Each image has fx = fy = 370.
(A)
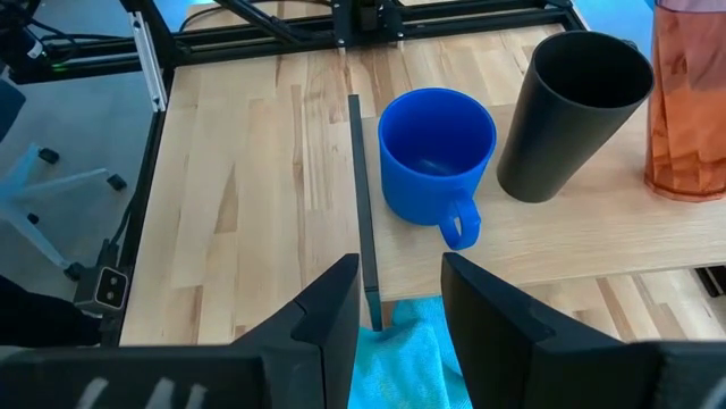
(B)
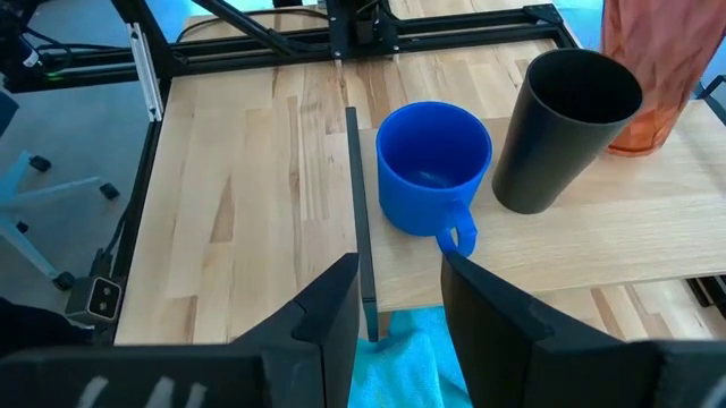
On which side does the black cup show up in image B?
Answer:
right
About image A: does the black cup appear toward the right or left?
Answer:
right
